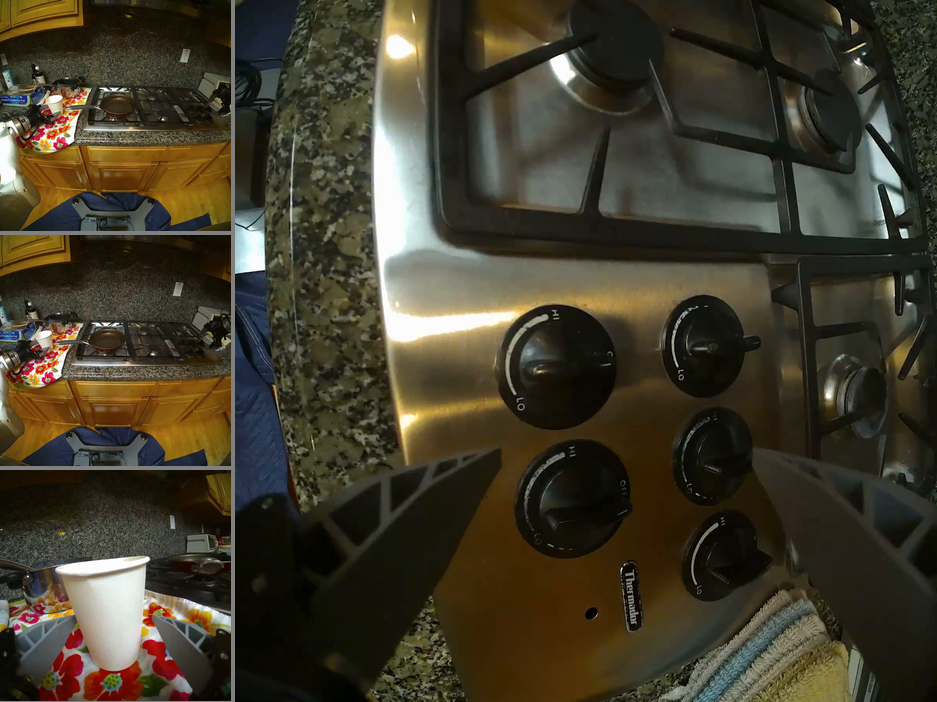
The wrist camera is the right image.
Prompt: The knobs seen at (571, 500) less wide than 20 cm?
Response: yes

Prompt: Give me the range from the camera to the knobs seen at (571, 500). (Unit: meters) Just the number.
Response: 0.202

